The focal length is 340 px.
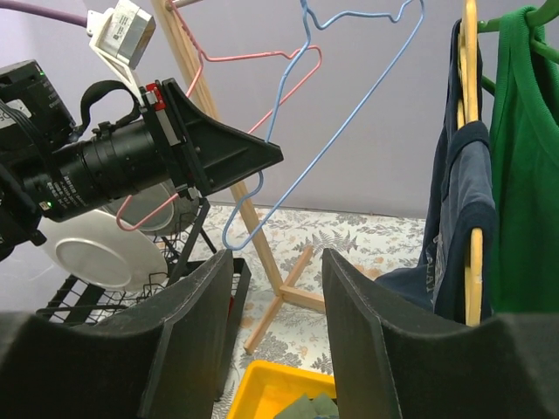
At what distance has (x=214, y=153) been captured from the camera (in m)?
0.295

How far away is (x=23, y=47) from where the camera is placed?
71.7 cm

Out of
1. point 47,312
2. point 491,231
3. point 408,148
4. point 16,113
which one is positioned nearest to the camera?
point 491,231

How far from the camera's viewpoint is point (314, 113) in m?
0.775

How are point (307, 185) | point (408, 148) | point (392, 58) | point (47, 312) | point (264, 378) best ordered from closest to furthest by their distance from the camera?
point (47, 312), point (264, 378), point (392, 58), point (408, 148), point (307, 185)

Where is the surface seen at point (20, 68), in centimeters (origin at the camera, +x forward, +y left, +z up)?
(22.9, 17.5, 9.8)

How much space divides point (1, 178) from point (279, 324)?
534 mm

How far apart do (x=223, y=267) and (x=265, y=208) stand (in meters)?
0.885

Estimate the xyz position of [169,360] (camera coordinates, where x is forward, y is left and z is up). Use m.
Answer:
(0.067, 0.022, -0.029)

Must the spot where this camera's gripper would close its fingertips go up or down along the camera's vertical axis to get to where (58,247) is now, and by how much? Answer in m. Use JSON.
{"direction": "down", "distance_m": 0.028}

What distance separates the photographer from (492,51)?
55.9 centimetres

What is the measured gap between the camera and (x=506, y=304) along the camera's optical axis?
0.427 metres

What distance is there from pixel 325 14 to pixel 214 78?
31.4cm

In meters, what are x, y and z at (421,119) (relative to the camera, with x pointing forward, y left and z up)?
(0.681, -0.282, 0.188)

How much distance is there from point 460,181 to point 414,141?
55.0 centimetres

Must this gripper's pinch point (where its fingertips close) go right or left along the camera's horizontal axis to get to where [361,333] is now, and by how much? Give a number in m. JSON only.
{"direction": "right", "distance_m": 0.020}

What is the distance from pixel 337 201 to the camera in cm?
90.3

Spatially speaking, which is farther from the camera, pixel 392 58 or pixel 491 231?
pixel 392 58

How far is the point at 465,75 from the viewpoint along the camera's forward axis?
0.237m

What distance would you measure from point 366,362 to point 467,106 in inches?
8.30

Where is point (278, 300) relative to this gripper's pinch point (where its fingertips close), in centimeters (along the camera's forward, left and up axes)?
(55.5, 0.2, -16.0)

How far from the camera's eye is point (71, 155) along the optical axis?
26.7 centimetres

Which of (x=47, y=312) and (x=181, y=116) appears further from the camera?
(x=47, y=312)

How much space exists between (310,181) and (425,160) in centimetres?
29.1

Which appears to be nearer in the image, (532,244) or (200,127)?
(200,127)

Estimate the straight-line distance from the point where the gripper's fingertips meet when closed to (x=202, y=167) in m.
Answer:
0.160

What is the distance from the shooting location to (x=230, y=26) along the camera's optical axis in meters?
0.728
